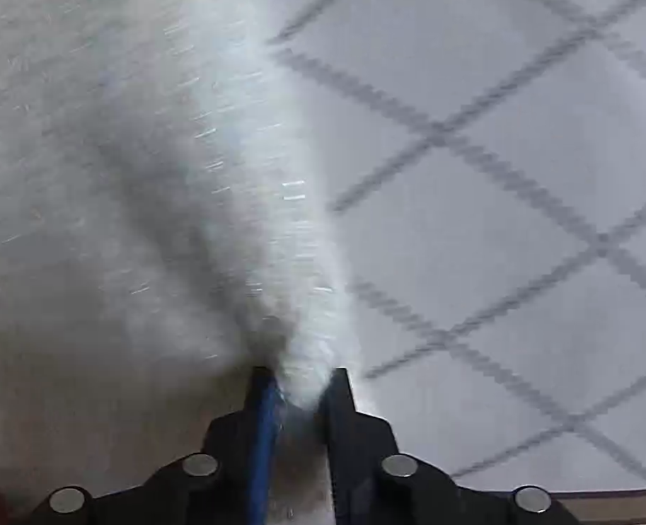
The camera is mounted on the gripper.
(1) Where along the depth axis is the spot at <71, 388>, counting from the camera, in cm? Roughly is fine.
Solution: 12
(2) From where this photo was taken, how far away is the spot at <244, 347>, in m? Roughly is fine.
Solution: 0.11
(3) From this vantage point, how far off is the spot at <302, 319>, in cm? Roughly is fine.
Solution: 11
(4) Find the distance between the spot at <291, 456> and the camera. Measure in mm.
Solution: 116
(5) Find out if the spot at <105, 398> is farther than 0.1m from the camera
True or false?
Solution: True
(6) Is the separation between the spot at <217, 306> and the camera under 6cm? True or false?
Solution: False
